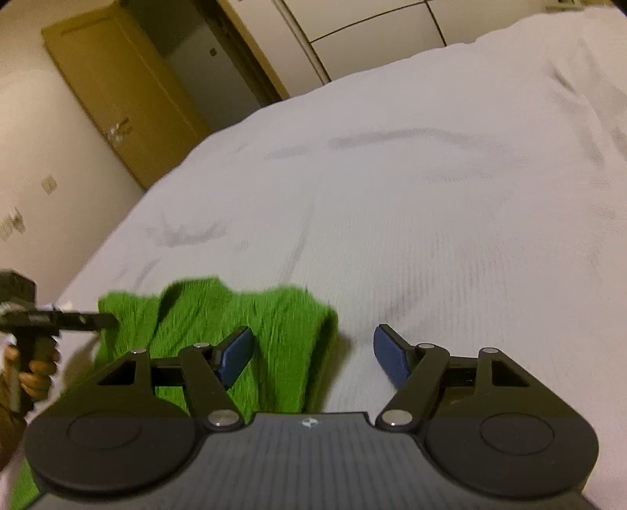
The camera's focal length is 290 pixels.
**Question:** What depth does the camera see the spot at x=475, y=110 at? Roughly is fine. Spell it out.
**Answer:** nine inches

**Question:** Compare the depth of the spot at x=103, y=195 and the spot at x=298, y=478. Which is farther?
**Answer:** the spot at x=103, y=195

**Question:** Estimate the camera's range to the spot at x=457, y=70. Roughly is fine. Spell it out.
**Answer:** fourteen inches

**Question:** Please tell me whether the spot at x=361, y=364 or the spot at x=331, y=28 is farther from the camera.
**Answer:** the spot at x=331, y=28

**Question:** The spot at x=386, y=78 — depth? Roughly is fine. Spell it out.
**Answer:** nineteen inches

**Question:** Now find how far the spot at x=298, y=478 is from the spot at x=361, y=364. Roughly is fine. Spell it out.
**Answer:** four inches

